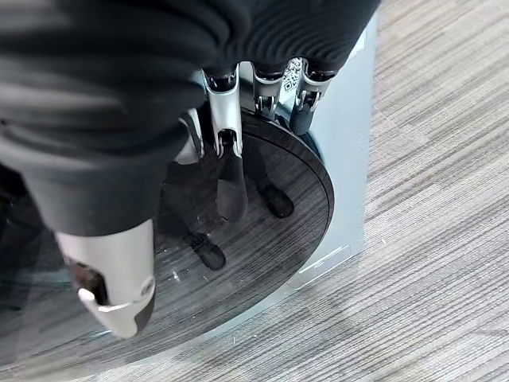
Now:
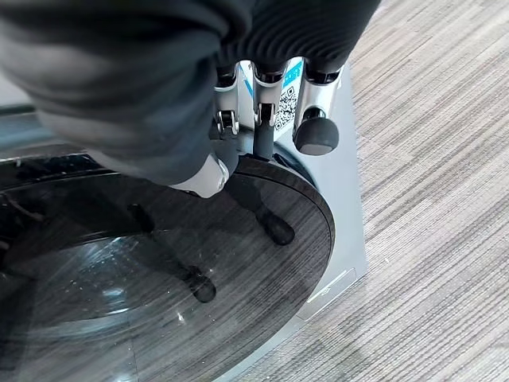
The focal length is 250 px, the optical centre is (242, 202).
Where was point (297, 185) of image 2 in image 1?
[303, 156]
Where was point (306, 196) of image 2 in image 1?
[311, 169]
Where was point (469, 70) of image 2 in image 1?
[504, 52]
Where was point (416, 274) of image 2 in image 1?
[410, 257]
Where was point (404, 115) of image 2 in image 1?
[428, 94]
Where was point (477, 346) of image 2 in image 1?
[459, 330]
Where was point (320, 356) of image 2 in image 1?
[305, 322]
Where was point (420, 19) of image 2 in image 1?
out of view
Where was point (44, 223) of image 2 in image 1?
hidden
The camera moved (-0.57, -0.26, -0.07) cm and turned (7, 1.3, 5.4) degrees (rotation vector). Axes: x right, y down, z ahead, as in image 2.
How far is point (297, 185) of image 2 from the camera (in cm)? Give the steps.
In image 1: (303, 156)
Lens distortion: small
Corrected for the turn = (303, 156) rotated by (-7, -1.3, -5.4) degrees = (293, 182)
Disparity in x = 293 - 297 = -4 px, too small to triangulate
Depth ~ 18.7 cm
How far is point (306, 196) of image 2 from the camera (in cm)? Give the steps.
In image 1: (311, 169)
Lens distortion: small
Corrected for the turn = (311, 169) rotated by (-7, -1.3, -5.4) degrees = (302, 194)
Disparity in x = 302 - 306 = -4 px, too small to triangulate
Depth ~ 20.2 cm
